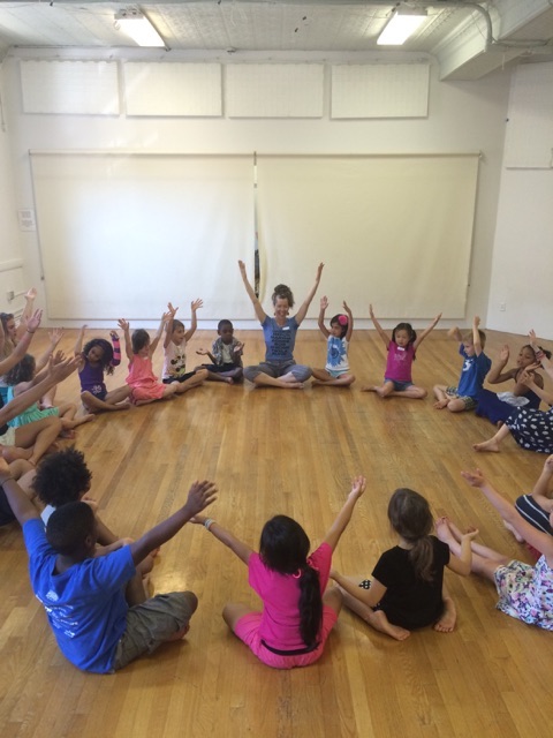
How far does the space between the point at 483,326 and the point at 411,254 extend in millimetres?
1310

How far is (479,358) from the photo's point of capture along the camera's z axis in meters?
4.32

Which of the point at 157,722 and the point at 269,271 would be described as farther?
the point at 269,271

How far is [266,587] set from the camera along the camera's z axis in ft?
6.06

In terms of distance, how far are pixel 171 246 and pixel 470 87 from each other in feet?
12.7

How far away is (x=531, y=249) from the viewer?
6.56 meters

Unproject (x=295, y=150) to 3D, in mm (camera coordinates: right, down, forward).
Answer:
(221, -2538, 6637)

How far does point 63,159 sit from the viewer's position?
21.9 ft

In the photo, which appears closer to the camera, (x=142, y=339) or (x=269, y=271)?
(x=142, y=339)

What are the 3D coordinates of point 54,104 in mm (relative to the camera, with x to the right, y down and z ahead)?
(-2519, -3003, 6484)

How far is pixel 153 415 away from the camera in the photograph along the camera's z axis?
430 cm

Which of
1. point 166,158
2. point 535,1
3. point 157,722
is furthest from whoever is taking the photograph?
point 166,158

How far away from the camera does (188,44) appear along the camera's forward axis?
20.2 feet

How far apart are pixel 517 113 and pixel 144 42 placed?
13.5ft

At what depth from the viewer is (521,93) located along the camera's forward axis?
6312 mm

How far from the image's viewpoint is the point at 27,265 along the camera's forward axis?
7.00 meters

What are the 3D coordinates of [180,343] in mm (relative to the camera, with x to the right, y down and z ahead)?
(-824, -222, 4891)

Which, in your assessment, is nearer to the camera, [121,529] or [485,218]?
[121,529]

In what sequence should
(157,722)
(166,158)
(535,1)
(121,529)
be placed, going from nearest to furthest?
(157,722) < (121,529) < (535,1) < (166,158)

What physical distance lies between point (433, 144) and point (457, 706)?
6159 mm

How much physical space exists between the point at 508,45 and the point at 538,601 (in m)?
4.93

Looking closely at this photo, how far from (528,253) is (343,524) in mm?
5565

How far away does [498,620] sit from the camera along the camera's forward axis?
85.3 inches
